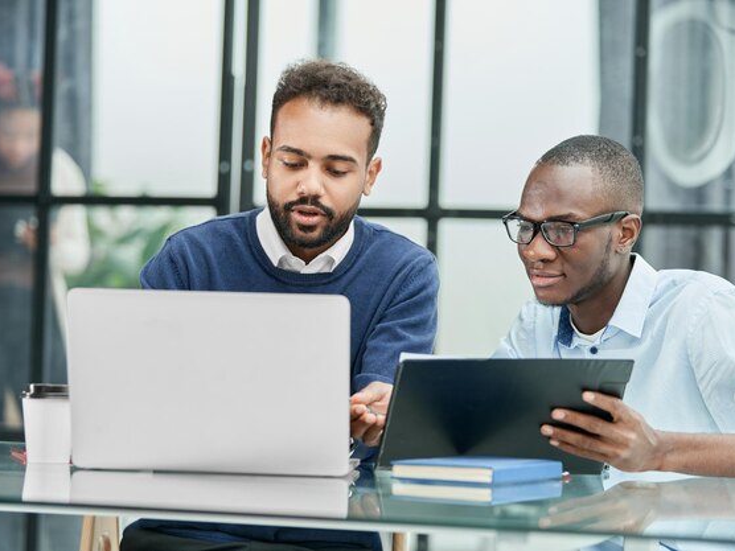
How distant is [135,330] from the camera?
1.80m

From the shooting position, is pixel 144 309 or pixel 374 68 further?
pixel 374 68

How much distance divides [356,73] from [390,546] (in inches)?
34.7

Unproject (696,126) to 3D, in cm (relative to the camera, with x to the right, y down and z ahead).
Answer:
(96, -44, 392)

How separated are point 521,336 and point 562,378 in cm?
73

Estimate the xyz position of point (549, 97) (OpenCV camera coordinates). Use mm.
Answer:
(541, -531, 3999)

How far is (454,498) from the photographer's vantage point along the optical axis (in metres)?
1.70

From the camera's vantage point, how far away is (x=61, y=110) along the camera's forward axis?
14.0 ft

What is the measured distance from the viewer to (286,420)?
1.78m

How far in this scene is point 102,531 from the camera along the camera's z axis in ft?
7.29

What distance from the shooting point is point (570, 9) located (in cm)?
399

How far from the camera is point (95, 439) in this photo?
1829 mm

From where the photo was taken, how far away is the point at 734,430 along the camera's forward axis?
2.27 meters

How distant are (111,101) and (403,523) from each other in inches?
116

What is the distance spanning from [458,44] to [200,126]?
84cm

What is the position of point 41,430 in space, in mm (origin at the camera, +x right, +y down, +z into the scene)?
(-489, 232, 2011)

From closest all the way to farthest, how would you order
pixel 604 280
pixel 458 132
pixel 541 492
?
pixel 541 492, pixel 604 280, pixel 458 132

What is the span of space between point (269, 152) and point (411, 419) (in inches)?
32.7

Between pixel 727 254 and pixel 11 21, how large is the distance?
92.1 inches

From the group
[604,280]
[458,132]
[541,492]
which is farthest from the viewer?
[458,132]

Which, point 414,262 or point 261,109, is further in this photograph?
point 261,109

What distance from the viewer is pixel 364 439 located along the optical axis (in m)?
2.03

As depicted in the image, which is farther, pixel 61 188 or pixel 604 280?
pixel 61 188
